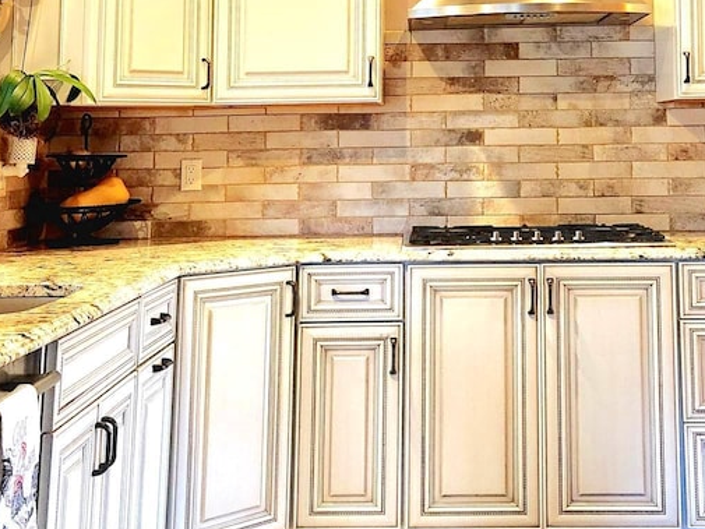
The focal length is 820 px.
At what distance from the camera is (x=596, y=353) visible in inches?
98.2

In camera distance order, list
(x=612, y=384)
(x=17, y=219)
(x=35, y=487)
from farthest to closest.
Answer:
(x=17, y=219)
(x=612, y=384)
(x=35, y=487)

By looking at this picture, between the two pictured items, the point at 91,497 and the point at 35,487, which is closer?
the point at 35,487

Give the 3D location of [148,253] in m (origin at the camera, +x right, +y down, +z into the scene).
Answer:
(-0.64, -0.04, 2.67)

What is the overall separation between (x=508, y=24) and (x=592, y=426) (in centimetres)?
146

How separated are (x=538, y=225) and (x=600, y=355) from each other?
0.70 meters

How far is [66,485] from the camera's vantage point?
169cm

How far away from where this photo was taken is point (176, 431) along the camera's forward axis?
237 cm

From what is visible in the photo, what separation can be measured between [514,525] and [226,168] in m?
1.64

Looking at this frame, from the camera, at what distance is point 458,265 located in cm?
252

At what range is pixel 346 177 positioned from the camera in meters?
3.15

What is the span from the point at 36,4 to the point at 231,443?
1547 mm

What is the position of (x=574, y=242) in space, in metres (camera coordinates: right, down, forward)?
(0.73, -0.07, 2.63)

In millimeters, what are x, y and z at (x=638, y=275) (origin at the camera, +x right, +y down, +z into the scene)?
(881, 34, 2462)

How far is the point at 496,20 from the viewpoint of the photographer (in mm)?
2846

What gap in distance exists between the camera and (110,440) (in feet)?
6.21

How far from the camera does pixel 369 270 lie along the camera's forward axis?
2.55m

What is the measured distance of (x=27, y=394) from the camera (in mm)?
1421

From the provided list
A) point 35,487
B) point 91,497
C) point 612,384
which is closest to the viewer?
point 35,487

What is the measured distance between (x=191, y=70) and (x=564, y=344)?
153cm

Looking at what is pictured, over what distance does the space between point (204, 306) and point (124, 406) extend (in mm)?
454

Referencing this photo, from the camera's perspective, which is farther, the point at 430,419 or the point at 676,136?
the point at 676,136

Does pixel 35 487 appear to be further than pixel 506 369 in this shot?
No
